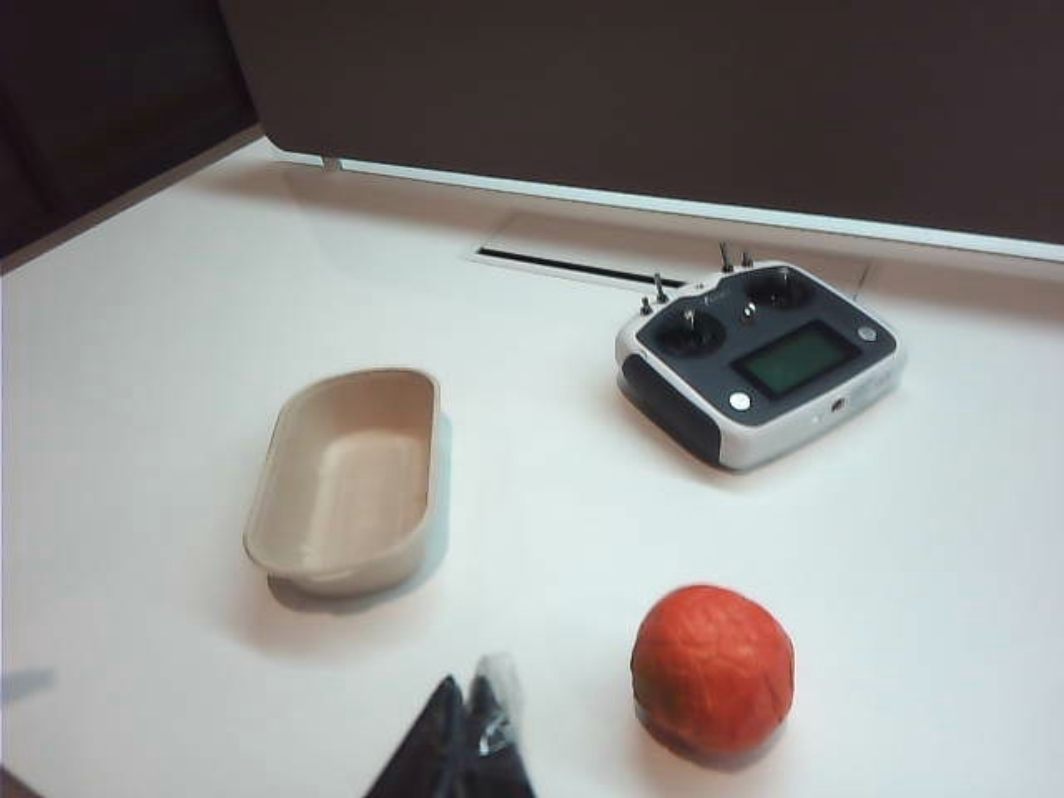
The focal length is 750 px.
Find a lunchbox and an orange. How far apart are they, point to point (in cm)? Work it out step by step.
Lunchbox: at (339, 484), depth ~ 54.1 cm
Orange: at (714, 669), depth ~ 33.0 cm
Offset in the image plane ~ 22.6 cm
Depth offset = 54.1 - 33.0 = 21.1 cm
Total distance = sqrt(offset in the image plane**2 + depth offset**2) = sqrt(22.6**2 + 21.1**2) = 30.9 cm
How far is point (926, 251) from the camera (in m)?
0.697
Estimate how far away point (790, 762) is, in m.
0.361
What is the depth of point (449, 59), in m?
0.805
